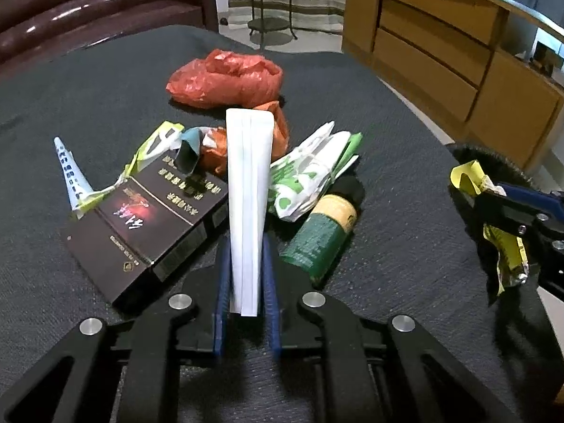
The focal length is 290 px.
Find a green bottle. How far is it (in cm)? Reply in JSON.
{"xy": [319, 240], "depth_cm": 12.8}
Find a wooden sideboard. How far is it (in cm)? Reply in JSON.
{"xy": [430, 32], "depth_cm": 96.3}
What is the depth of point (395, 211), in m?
0.158
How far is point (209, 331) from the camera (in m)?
0.068
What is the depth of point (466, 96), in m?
0.905
